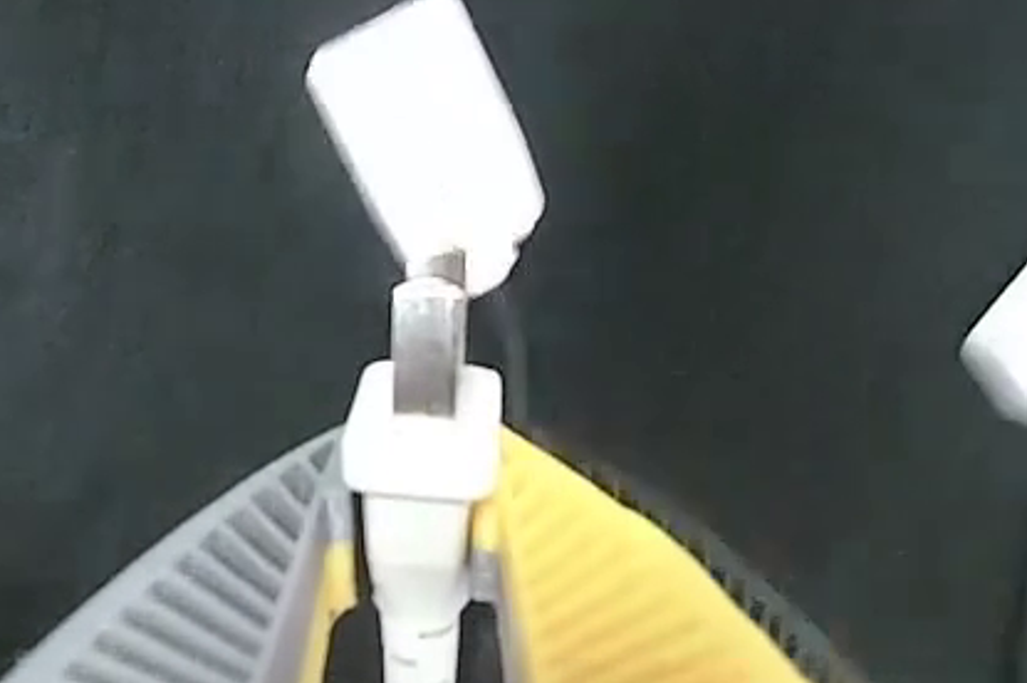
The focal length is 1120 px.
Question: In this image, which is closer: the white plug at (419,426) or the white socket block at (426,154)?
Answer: It's the white plug.

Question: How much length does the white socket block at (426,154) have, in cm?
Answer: About 6.1 centimeters.

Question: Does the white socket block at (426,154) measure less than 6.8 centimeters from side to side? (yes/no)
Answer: yes

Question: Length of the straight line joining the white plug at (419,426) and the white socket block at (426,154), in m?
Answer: It's about 0.116 meters.

